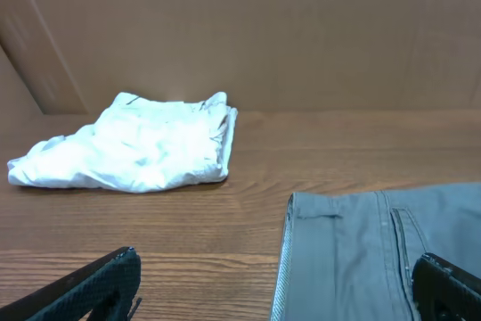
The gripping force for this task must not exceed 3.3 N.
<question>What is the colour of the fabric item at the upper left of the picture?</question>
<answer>The fabric item at the upper left is white.</answer>
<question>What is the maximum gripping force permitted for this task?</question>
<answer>The maximum permitted gripping force is 3.3 N.</answer>
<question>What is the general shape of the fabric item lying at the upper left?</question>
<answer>It has an irregular, crumpled shape.</answer>
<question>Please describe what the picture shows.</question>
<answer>The picture shows two separate fabric items resting on a wood-grain surface, with dark gripper fingers visible at the lower corners.</answer>
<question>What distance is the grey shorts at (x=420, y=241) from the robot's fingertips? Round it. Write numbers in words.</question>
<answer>Twenty-five centimetres.</answer>
